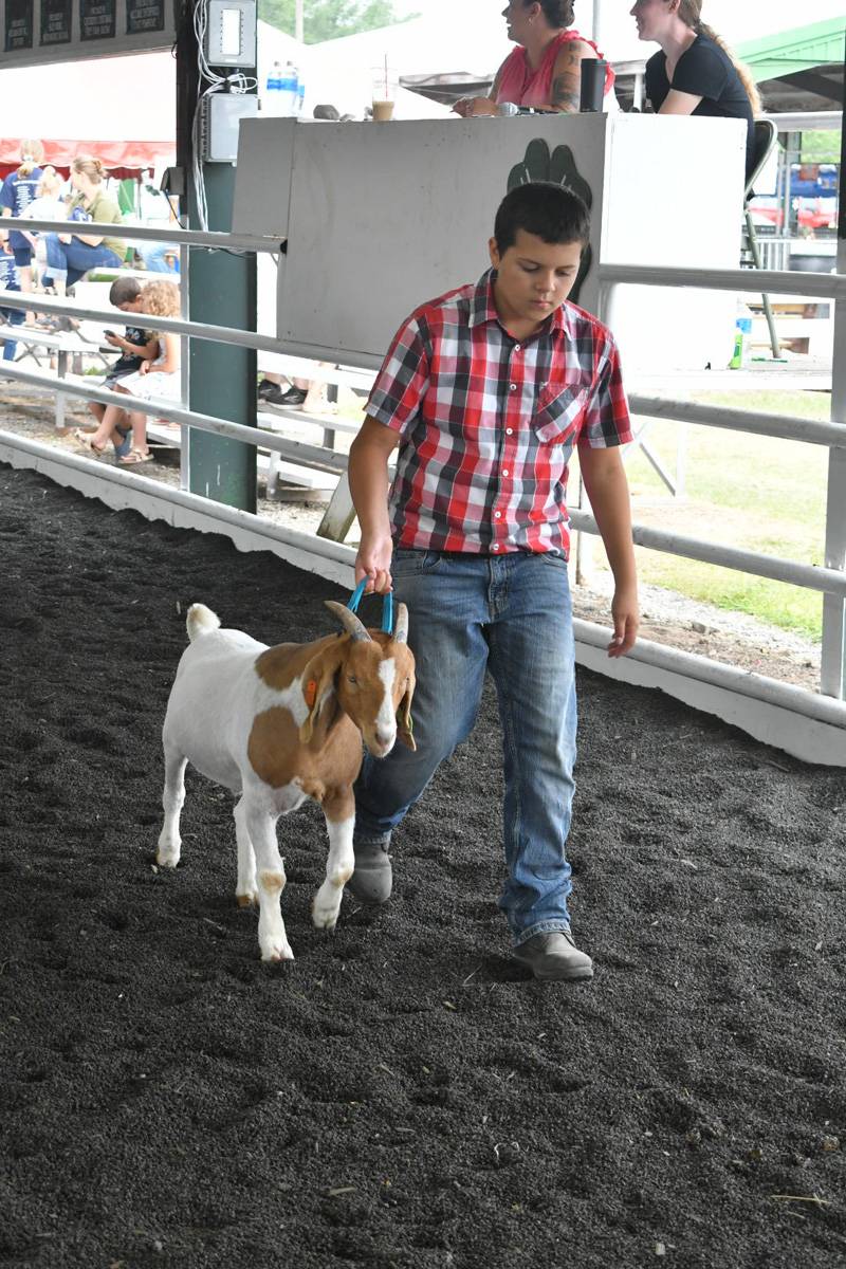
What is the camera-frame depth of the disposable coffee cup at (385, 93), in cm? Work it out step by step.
Edge pixels: (385, 55), (381, 122)
True size across the line of sight: about 28.9 cm
Size in pixels = sqrt((385 - 381)^2 + (122 - 55)^2) = 67 px
Focal length: about 1500 px
Depth = focal length * true size / size in pixels = 1500 * 28.9 / 67 = 647.0 cm
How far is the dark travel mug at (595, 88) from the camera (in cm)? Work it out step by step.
Edge pixels: (594, 58), (593, 112)
True size across the line of sight: about 20.3 cm
Size in pixels = sqrt((594 - 593)^2 + (112 - 58)^2) = 54 px
Depth = focal length * true size / size in pixels = 1500 * 20.3 / 54 = 563.9 cm
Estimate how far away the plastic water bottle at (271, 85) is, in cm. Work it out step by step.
Edge pixels: (274, 61), (274, 116)
True size across the line of sight: about 36.2 cm
Size in pixels = 116 - 61 = 55 px
Depth = focal length * true size / size in pixels = 1500 * 36.2 / 55 = 987.3 cm
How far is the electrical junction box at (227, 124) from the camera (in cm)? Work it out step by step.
Edge pixels: (232, 92), (232, 165)
True size across the line of sight: about 36.9 cm
Size in pixels = 165 - 92 = 73 px
Depth = focal length * true size / size in pixels = 1500 * 36.9 / 73 = 758.2 cm
